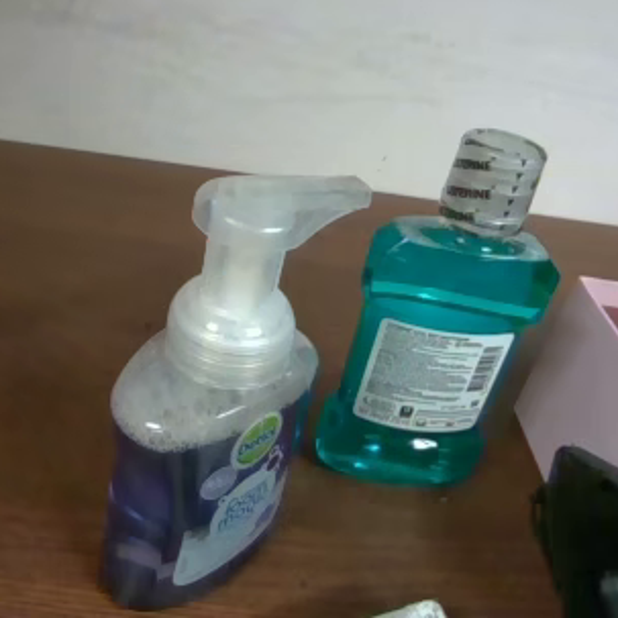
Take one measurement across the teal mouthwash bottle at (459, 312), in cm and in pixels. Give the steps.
Real span ~ 6.8 cm
Edge pixels: (363, 284), (522, 331)
Apparent span = sqrt((522 - 363)**2 + (331 - 284)**2) = 166 px
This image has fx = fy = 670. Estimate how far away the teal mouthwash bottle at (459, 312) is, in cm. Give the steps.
Depth = focal length * real span / apparent span = 670 * 6.8 / 166 = 27.4 cm
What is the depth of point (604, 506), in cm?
8.0
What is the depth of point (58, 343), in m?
0.381
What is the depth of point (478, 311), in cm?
26.3
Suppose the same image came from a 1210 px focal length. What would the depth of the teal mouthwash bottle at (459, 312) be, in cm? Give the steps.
Depth = focal length * real span / apparent span = 1210 * 6.8 / 166 = 49.6 cm
